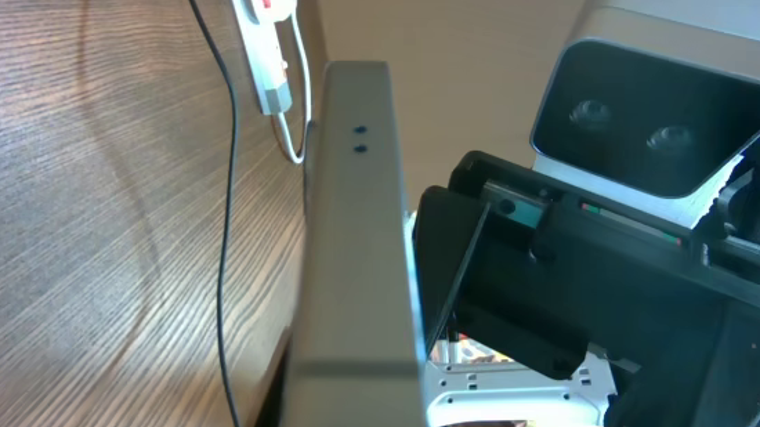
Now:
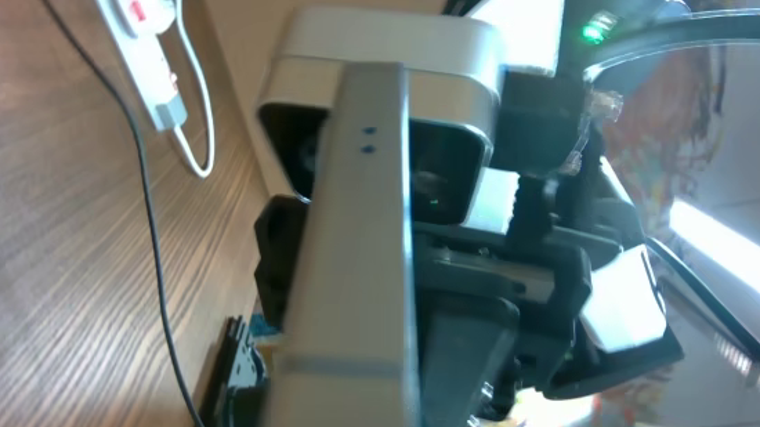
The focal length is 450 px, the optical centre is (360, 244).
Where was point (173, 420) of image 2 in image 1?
[246, 394]
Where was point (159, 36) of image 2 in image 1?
[277, 24]
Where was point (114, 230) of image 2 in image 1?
[218, 205]
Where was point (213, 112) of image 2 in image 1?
[311, 102]
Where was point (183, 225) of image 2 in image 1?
[274, 209]
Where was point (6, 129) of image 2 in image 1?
[144, 100]
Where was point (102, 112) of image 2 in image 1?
[221, 92]
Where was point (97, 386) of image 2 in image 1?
[189, 350]
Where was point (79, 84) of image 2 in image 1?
[205, 64]
